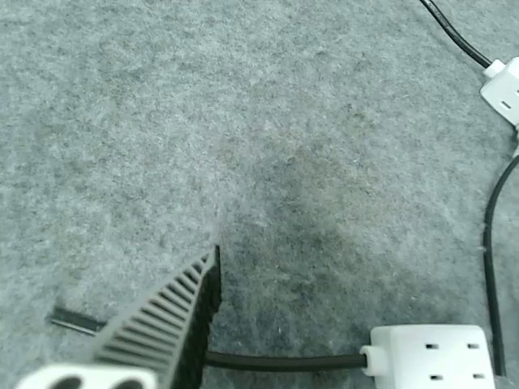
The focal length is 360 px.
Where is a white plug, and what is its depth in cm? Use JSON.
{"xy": [409, 356], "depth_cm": 14.7}
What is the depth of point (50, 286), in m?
0.144
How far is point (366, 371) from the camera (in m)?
0.151
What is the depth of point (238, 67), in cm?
20.6
